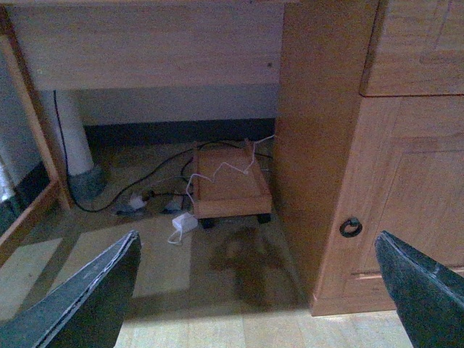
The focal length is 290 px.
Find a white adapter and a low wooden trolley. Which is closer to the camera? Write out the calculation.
White adapter: pixel (183, 221), depth: about 91.7 cm
Low wooden trolley: pixel (228, 185), depth: about 103.6 cm
Depths: 91.7 < 103.6
Closer: white adapter
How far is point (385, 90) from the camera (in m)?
0.391
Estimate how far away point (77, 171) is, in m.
1.014
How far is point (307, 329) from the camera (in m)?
0.636
